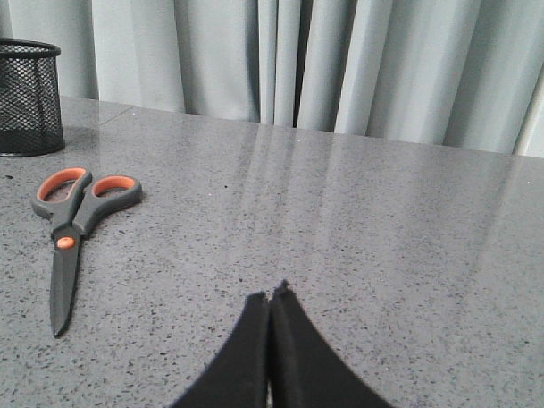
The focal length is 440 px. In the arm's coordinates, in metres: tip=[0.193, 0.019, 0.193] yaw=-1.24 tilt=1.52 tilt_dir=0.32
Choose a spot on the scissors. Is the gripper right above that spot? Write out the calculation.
Scissors: at (72, 234)
Where the gripper would land: below the picture
Error right in the picture ≈ -0.126 m
Error up in the picture ≈ 0.168 m
Picture right, in the arm's axes = (cos(yaw), sin(yaw)) = (cos(-1.24), sin(-1.24)) = (0.325, -0.946)
Picture up, in the arm's axes = (-sin(yaw), cos(yaw)) = (0.946, 0.325)
Move = error right × picture right + error up × picture up = -0.126 × (0.325, -0.946) + 0.168 × (0.946, 0.325) = (0.118, 0.174) m
New position = tip + move = (0.193, 0.019) + (0.118, 0.174) = (0.311, 0.193) m
Length of the move = √(0.118² + 0.174²) = 0.210 m
Lined up (within 0.02 m)? 0.210 ≥ 0.02, so no
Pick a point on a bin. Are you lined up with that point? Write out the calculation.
Bin: at (20, 97)
Where the gripper would land: below the picture
Error right in the picture ≈ -0.230 m
Error up in the picture ≈ 0.327 m
Picture right, in the arm's axes = (cos(yaw), sin(yaw)) = (cos(-1.24), sin(-1.24)) = (0.325, -0.946)
Picture up, in the arm's axes = (-sin(yaw), cos(yaw)) = (0.946, 0.325)
Move = error right × picture right + error up × picture up = -0.230 × (0.325, -0.946) + 0.327 × (0.946, 0.325) = (0.235, 0.324) m
New position = tip + move = (0.193, 0.019) + (0.235, 0.324) = (0.428, 0.343) m
Length of the move = √(0.235² + 0.324²) = 0.400 m
Lined up (within 0.02 m)? 0.400 ≥ 0.02, so no
